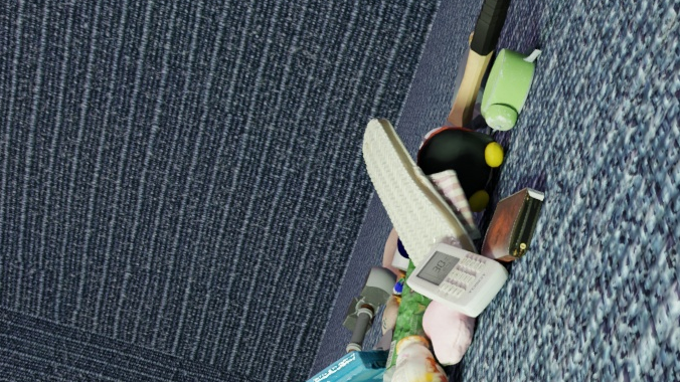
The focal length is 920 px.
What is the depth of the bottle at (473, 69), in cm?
146.5
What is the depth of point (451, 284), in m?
0.945
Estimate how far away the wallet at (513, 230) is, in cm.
92.6
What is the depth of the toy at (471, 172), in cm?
115.3
